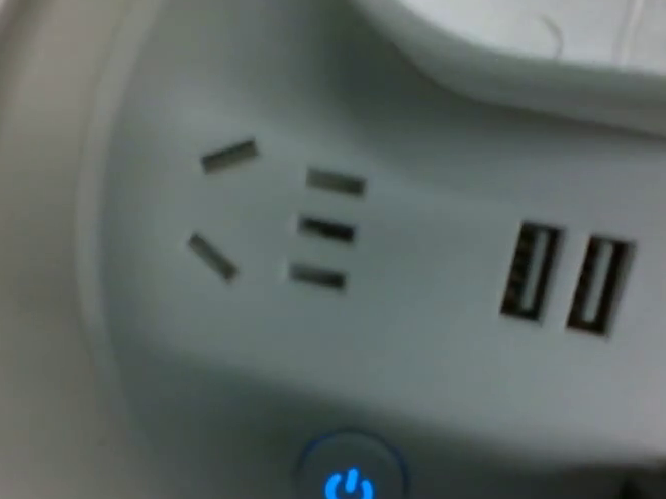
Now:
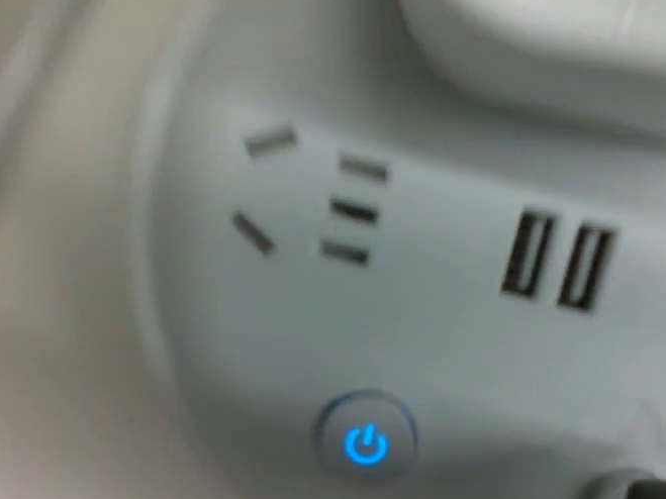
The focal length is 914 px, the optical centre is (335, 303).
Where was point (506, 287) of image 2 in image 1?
[507, 309]
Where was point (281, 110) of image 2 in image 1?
[240, 119]
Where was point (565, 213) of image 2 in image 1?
[572, 226]
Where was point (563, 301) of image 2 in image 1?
[573, 324]
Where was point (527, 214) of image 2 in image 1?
[527, 227]
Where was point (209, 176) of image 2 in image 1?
[160, 194]
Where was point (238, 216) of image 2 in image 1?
[194, 238]
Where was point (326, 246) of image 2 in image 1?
[297, 270]
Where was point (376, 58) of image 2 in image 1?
[343, 50]
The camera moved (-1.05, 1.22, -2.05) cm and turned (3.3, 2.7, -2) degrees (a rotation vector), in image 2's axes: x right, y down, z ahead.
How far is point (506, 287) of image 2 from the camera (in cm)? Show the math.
In image 1: (507, 309)
Lens distortion: small
Without the rotation = (507, 309) rotated by (-3.3, -2.7, 2) degrees = (462, 367)
Disparity in y = 367 - 287 = 80 px
Pixels from centre = 367 - 303 = 64 px
Depth = (focal length · move down - pixels from centre · move ahead) / disparity = (914 · 1.22 - 64 · (-2.05)) / 80 = (1115.08 - (-131.2)) / 80 = 1246.28 / 80 = 15.6 cm
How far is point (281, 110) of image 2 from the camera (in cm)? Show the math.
In image 1: (240, 119)
Lens distortion: small
Without the rotation = (240, 119) rotated by (-3.3, -2.7, 2) degrees = (203, 168)
Disparity in x = 203 - 281 = -78 px
Pixels from centre = 203 - 335 = -132 px
Depth = (focal length · move right - pixels from centre · move ahead) / disparity = (914 · (-1.05) - (-132) · (-2.05)) / (-78) = (-959.7 - 270.6) / (-78) = -1230.3 / (-78) = 15.8 cm
